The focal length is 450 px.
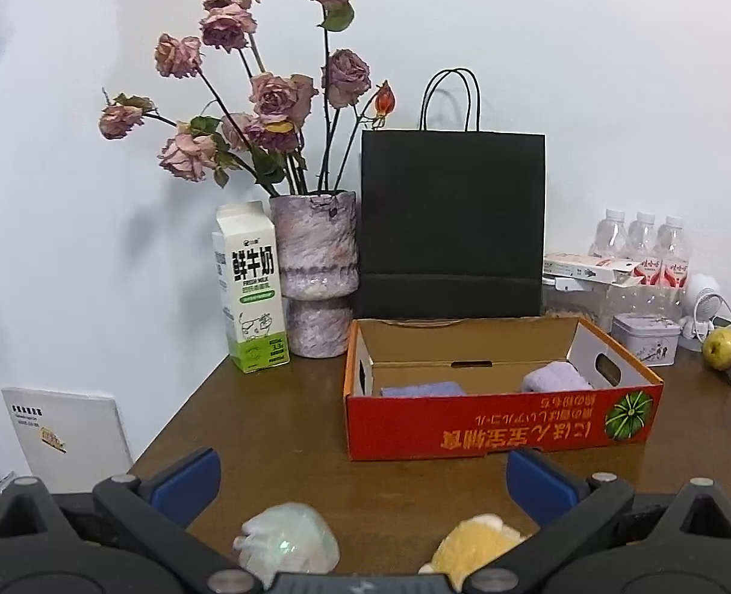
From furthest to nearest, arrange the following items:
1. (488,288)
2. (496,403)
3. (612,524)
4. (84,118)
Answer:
(84,118)
(488,288)
(496,403)
(612,524)

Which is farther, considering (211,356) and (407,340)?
(211,356)

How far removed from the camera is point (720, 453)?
14.08 inches

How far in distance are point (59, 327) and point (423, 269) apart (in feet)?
2.613

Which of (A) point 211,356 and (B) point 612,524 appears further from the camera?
(A) point 211,356

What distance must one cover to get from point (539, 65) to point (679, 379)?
534 millimetres

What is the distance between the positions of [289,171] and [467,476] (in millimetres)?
445

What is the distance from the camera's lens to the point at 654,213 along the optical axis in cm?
66.2

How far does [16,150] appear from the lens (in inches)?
28.88

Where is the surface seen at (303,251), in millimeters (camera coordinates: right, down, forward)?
(-85, -63, 612)

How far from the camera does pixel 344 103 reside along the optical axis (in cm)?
51.5

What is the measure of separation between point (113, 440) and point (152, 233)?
50.0cm

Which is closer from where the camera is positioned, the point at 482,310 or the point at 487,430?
the point at 487,430

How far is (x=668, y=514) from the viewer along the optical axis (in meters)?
0.067

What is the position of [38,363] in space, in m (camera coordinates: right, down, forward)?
(-0.788, 0.139, 0.866)

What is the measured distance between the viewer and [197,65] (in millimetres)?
513

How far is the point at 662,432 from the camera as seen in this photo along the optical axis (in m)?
0.414

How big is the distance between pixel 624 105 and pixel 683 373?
0.448 meters

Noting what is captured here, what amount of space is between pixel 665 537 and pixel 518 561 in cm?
3.0

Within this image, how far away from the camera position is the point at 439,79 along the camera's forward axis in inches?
25.53

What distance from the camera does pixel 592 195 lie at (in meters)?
0.671

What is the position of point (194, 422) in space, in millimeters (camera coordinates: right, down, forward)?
(-202, 144, 485)

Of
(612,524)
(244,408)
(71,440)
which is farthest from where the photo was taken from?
(71,440)
